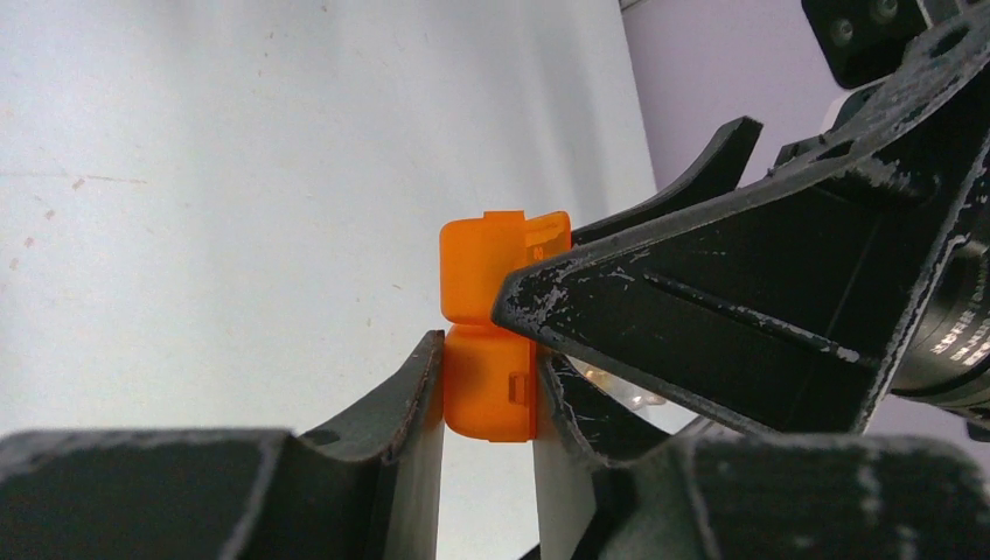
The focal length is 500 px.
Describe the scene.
A small orange plastic case is held between the two fingers of a gripper at the bottom of the view. A second, scuffed black gripper reaches in from the right and touches or grips the case too. Behind them is a pale, lightly marked surface.

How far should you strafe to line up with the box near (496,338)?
Right by 0.001 m.

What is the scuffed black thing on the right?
It is part of another robot gripper, with worn black fingers.

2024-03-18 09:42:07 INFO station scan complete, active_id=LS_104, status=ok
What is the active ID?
LS_104

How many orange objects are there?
One

